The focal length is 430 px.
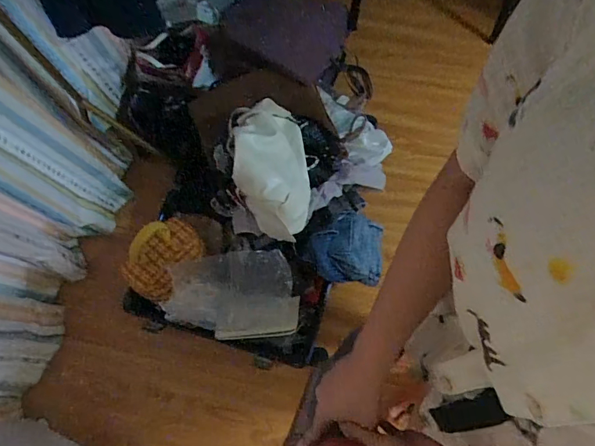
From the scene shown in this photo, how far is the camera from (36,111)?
1.08 m

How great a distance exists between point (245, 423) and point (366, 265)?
0.58m

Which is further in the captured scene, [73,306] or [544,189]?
[73,306]

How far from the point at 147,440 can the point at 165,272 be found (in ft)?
1.61

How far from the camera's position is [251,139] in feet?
3.47

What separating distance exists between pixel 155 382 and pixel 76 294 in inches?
15.45

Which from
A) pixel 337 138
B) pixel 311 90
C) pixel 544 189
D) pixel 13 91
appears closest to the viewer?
pixel 544 189

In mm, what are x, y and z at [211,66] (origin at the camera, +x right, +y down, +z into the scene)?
(-298, -541, 1490)

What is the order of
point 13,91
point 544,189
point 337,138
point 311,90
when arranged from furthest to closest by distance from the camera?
point 311,90 > point 337,138 > point 13,91 > point 544,189

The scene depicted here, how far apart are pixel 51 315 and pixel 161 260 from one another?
0.41 meters

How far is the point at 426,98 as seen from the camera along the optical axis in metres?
1.35

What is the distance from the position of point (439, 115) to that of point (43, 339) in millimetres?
1365

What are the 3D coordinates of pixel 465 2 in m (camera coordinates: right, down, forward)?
(0.472, -0.623, 1.215)

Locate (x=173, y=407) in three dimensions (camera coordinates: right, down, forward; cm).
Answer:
(-36.1, 53.9, 125.5)

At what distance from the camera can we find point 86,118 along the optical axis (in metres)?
1.21

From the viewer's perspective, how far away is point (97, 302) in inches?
54.56

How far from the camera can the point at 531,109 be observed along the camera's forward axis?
0.23 m

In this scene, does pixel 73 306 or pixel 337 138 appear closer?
pixel 337 138

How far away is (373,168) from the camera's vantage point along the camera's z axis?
1.22m

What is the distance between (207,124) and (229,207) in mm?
304

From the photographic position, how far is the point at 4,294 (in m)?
1.17

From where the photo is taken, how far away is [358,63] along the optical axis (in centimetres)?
139.0

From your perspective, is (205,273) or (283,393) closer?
(205,273)
